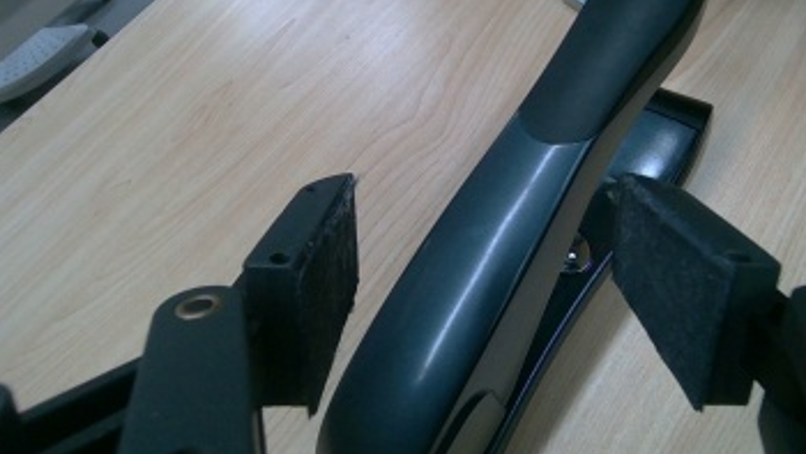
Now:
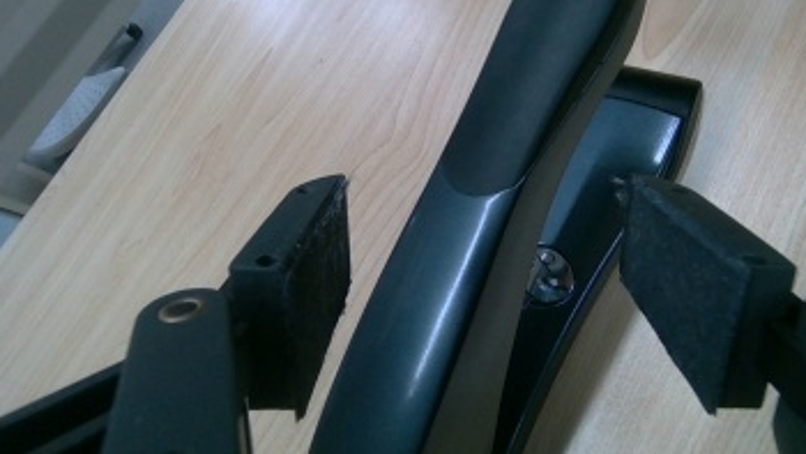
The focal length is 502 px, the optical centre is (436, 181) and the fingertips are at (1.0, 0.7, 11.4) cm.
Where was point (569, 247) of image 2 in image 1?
[589, 229]
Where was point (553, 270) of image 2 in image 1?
[574, 248]
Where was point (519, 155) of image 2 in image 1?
[596, 112]
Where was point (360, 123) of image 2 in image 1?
[383, 98]
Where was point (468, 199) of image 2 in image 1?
[544, 146]
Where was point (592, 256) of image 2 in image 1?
[602, 245]
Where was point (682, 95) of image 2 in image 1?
[698, 113]
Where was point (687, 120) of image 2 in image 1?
[701, 134]
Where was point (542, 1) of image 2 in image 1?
out of view
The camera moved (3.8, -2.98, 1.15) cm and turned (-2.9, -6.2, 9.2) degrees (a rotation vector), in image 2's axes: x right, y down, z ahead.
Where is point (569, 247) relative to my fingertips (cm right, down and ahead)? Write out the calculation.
Match in image 1: (589, 229)
Lens distortion: small
Corrected for the turn = (589, 229) rotated by (2.9, 6.2, -9.2) degrees = (654, 175)
Shift in x = 654 − 569 = 85 px
Pixels from centre = 654 − 436 = 218 px
Depth = (focal length × move right − pixels from centre × move ahead) / shift = (502 × 3.8 − 218 × 1.15) / 85 = (1907.6 − 250.7) / 85 = 1656.9 / 85 = 19.5 cm
Right of the camera = (x − centre x) × depth / focal length = (569 − 436) × 19.5 / 502 = 5.2 cm
Down from the camera = (y − centre y) × depth / focal length = (247 − 181) × 19.5 / 502 = 2.6 cm
Offset = (right, down, depth) − fingertips = (5.2, 2.6, 19.5) − (1.0, 0.7, 11.4) = (4.2, 1.9, 8.1) cm
Would the fingertips close on that exact spot? no
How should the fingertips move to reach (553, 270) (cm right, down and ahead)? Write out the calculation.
Match in image 1: (574, 248)
Lens distortion: small
Corrected for the turn = (574, 248) rotated by (2.9, 6.2, -9.2) degrees = (641, 196)
Shift in x = 641 − 553 = 88 px
Pixels from centre = 641 − 436 = 205 px
Depth = (focal length × move right − pixels from centre × move ahead) / shift = (502 × 3.8 − 205 × 1.15) / 88 = (1907.6 − 235.75) / 88 = 1671.85 / 88 = 19.0 cm
Right of the camera = (x − centre x) × depth / focal length = (553 − 436) × 19.0 / 502 = 4.4 cm
Down from the camera = (y − centre y) × depth / focal length = (270 − 181) × 19.0 / 502 = 3.4 cm
Offset = (right, down, depth) − fingertips = (4.4, 3.4, 19.0) − (1.0, 0.7, 11.4) = (3.4, 2.7, 7.6) cm
Would the fingertips close on that exact spot? no
